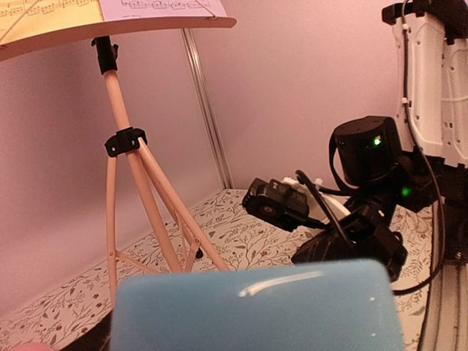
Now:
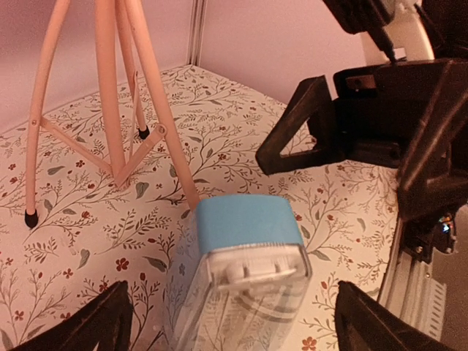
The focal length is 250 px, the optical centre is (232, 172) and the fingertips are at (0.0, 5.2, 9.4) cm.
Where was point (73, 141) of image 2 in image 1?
[142, 264]
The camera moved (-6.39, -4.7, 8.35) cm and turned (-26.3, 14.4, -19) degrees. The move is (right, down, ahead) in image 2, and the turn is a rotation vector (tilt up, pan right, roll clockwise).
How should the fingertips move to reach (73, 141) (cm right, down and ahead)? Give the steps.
Match in image 1: (142, 264)
Lens distortion: too large to triangulate
Depth ≈ 24.5 cm
Right of the camera ≈ -18.2 cm
Down from the camera ≈ -3.5 cm
Offset = (right, down, depth) - fingertips = (-18.2, -3.5, 24.5) - (0.0, 5.2, 9.4) = (-18.2, -8.7, 15.1) cm
If I closed now, would that point be between the fingertips? no
